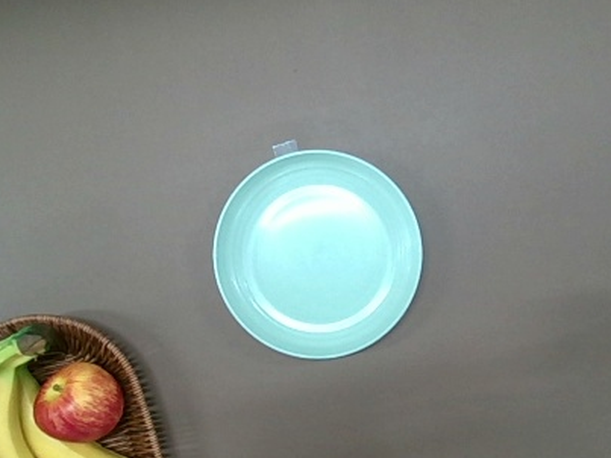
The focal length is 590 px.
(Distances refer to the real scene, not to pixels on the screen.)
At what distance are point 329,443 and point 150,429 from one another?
0.581ft

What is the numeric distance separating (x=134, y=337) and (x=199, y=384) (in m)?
0.082

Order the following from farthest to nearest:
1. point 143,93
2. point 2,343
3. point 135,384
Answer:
point 143,93 → point 135,384 → point 2,343

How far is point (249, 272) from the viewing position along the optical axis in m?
0.575

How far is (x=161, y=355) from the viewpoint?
0.593m

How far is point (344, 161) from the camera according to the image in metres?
0.560

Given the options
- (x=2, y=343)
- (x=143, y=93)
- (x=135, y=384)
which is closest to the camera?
(x=2, y=343)

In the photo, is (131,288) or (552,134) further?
(131,288)

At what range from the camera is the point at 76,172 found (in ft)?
1.993

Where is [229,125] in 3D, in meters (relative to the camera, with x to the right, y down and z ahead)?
(-0.074, -0.101, 0.593)

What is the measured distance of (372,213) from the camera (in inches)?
22.42

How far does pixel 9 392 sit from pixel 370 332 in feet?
1.102

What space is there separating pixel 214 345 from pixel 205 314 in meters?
0.032

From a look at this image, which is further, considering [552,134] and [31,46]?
[31,46]

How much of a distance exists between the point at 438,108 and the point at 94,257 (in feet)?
1.221

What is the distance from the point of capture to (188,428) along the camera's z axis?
587mm

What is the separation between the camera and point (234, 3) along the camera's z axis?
1.959 feet

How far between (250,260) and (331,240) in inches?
3.17

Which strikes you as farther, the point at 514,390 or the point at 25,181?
the point at 25,181

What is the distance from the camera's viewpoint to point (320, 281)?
572mm

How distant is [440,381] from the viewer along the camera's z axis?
563 millimetres

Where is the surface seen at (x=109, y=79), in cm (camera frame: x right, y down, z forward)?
(-19.4, -14.7, 60.7)

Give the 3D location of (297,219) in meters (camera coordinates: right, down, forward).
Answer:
(-0.007, -0.009, 0.577)
